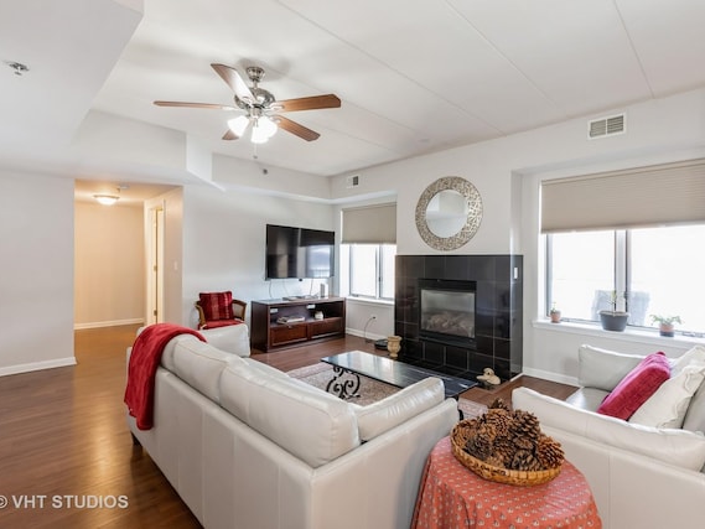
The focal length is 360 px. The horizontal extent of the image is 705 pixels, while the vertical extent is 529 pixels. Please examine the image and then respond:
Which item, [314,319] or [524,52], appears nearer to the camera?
[524,52]

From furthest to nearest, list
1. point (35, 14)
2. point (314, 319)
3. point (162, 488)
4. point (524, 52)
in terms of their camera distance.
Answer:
point (314, 319) → point (524, 52) → point (162, 488) → point (35, 14)

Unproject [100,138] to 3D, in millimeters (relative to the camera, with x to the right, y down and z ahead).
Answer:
(-2463, -1236, 3451)

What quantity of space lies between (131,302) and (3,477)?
542 centimetres

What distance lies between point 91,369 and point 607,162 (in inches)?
243

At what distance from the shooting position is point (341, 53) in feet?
8.05

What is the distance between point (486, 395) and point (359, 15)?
3424 mm

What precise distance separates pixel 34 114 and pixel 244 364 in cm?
248

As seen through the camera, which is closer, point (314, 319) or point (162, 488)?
point (162, 488)

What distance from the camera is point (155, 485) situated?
2.12 m

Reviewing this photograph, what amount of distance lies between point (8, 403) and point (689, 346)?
6.19 meters

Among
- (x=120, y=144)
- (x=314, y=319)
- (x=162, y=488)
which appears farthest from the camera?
(x=314, y=319)

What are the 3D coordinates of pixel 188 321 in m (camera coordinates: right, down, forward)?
(-2.28, 0.79, 4.93)

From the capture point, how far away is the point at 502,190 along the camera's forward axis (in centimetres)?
412

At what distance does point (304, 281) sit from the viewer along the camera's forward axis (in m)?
6.32

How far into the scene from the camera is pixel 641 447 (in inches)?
52.2

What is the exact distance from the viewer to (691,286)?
11.0ft

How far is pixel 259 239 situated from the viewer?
5.67 m

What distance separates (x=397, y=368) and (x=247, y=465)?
2098 mm

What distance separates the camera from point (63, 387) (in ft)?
11.9

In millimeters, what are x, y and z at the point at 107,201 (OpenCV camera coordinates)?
(-3956, -1018, 5684)

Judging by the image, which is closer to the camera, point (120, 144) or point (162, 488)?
point (162, 488)

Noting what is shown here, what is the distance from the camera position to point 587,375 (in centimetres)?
269
